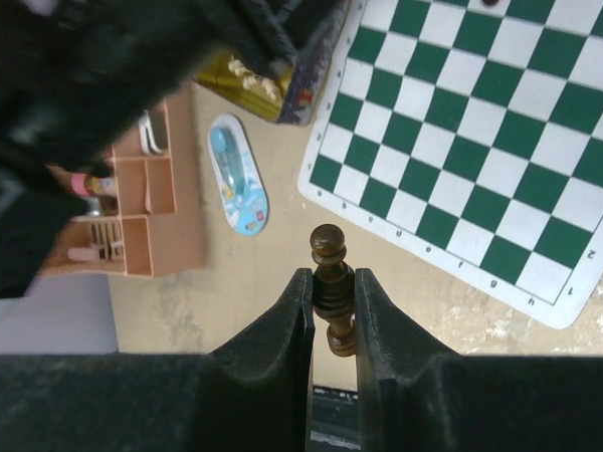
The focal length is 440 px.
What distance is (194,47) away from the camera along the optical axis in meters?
0.22

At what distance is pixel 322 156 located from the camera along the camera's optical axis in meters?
0.52

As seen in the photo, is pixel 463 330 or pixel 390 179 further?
pixel 390 179

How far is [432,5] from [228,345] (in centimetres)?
43.4

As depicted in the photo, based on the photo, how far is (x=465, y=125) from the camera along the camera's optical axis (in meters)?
0.41

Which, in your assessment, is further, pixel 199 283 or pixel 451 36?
pixel 199 283

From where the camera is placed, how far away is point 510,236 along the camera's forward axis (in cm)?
39.4

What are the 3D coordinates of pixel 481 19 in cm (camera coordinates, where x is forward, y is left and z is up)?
(39.0, -16.7, 19.1)

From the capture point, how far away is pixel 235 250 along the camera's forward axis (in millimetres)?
626

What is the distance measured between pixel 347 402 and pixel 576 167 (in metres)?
0.37

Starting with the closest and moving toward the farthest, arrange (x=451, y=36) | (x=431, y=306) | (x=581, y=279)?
1. (x=581, y=279)
2. (x=451, y=36)
3. (x=431, y=306)

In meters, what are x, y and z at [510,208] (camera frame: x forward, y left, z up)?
(0.392, -0.195, 0.017)

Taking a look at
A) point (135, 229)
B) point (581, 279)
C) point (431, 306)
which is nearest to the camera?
point (581, 279)

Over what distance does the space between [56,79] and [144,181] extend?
17.70 inches

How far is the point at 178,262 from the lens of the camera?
0.63m

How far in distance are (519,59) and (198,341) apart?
585 millimetres

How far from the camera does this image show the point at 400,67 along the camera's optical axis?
44.4 cm

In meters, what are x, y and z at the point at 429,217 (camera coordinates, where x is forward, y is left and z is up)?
(0.442, -0.133, 0.009)

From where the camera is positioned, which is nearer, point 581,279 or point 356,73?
point 581,279

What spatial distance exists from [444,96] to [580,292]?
22.1 cm

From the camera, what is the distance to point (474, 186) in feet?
1.34

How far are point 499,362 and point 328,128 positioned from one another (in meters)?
0.49

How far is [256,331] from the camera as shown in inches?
3.60
